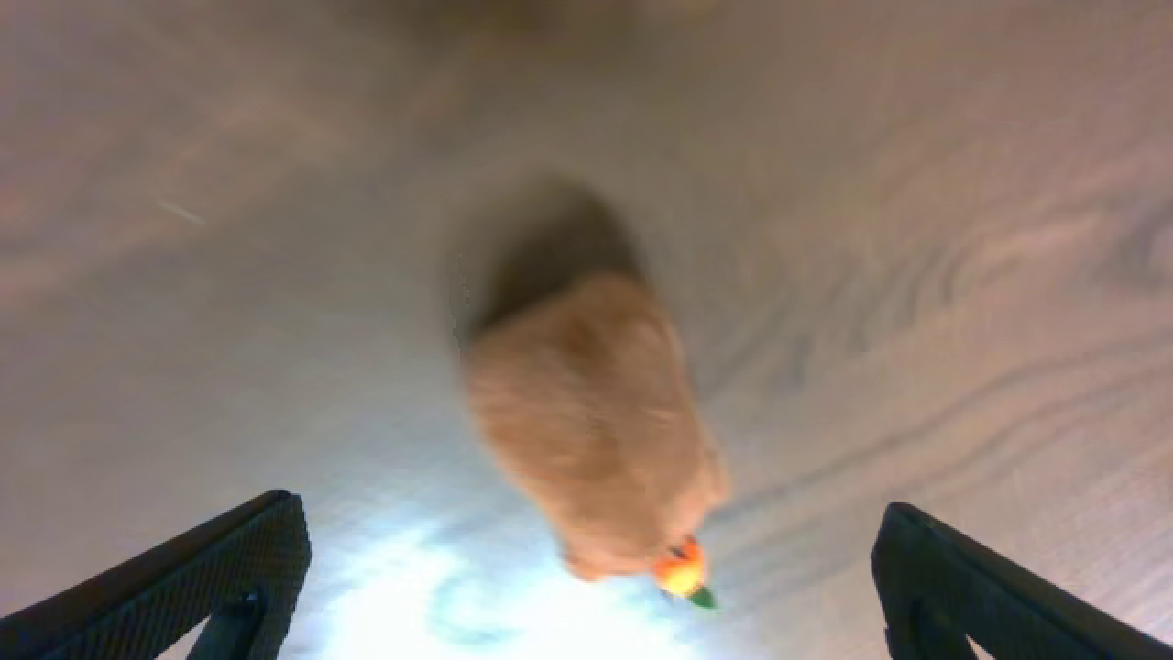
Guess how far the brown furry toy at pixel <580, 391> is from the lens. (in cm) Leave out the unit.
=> 18.1
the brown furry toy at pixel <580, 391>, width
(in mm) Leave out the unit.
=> 65
